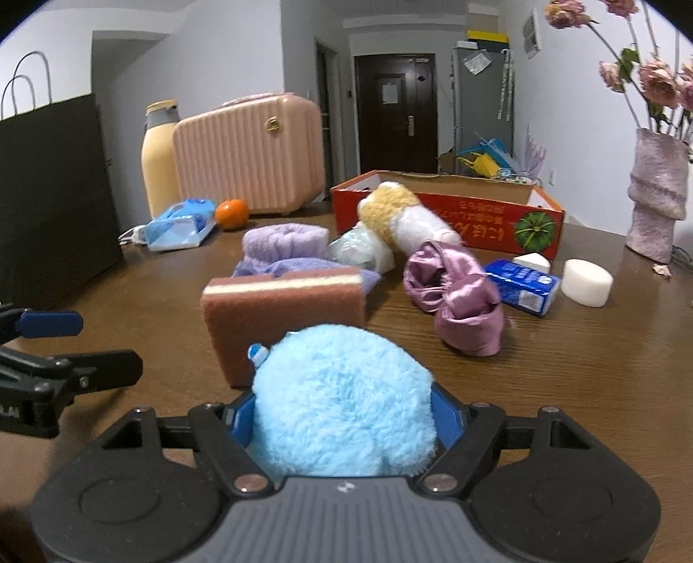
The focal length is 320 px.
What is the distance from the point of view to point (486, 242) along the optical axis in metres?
0.397

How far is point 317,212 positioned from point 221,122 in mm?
265

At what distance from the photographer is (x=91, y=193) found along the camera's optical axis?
0.383m

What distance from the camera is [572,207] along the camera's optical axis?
47.42 inches

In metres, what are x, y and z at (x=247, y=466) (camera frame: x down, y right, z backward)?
(0.033, -0.022, -0.062)

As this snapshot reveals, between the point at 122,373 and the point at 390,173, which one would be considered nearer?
the point at 122,373

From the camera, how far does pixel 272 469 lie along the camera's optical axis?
0.099 metres

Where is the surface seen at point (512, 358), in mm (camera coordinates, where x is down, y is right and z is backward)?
(35, 125, -220)

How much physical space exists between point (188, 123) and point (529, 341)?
2.223 feet

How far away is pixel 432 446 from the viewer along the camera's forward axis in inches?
4.51

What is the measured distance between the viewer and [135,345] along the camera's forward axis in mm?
257

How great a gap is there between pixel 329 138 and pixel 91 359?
163.61 inches

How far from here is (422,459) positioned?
11.1 cm

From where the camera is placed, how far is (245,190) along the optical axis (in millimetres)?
568

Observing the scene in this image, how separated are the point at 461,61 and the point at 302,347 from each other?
3149 millimetres

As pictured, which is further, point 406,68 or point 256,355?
point 406,68

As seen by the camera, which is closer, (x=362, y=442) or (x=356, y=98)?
(x=362, y=442)

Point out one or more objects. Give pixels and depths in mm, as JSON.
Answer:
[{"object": "white round sponge", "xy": [587, 282], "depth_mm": 262}, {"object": "fluffy light-blue puff", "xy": [342, 399], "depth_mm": 111}, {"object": "blue packet", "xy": [522, 286], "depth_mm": 262}]
